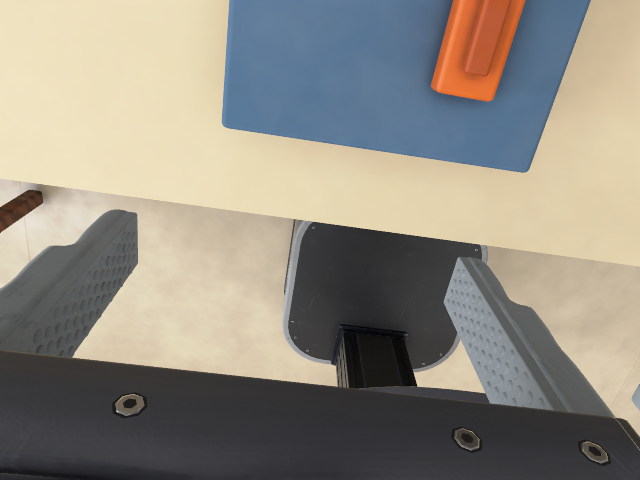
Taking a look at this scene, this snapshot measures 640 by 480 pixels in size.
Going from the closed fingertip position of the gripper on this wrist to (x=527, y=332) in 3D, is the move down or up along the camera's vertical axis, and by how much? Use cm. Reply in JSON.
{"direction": "down", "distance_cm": 1.8}

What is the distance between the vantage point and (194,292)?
1.438m

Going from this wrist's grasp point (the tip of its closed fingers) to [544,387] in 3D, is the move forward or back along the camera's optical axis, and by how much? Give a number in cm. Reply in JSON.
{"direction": "back", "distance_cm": 5.8}

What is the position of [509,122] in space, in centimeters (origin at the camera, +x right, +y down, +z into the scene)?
(15.2, -9.4, 37.1)

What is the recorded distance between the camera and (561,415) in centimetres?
7.9

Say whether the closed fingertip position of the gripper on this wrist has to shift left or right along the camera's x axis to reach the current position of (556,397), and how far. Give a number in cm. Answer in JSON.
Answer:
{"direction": "right", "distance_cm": 6.0}

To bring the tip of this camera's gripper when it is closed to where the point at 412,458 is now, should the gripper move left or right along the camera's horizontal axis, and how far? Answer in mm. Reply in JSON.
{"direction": "right", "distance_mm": 21}

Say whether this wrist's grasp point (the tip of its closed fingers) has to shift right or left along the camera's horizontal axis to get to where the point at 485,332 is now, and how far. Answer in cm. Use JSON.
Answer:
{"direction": "right", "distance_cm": 5.6}

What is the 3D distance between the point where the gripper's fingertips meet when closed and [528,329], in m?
0.077

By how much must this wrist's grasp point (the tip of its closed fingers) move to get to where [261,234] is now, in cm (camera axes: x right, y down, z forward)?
(-16.4, -2.3, 119.2)

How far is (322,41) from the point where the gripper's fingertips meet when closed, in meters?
0.236

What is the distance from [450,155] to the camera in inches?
15.02

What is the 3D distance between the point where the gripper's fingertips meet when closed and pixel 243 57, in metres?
0.237

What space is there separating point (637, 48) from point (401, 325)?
2.864 ft

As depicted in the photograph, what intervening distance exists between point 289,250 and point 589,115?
0.923 metres

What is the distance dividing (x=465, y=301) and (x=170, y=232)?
1.291 metres

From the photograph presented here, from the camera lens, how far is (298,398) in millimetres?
73

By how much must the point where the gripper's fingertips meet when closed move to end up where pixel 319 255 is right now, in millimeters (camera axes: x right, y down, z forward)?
(6, 30, 942)

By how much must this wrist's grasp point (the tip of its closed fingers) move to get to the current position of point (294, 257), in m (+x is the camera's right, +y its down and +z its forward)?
(-0.054, 0.035, 0.944)

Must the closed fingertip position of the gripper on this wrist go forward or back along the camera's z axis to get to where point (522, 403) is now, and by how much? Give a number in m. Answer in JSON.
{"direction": "back", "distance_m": 0.052}
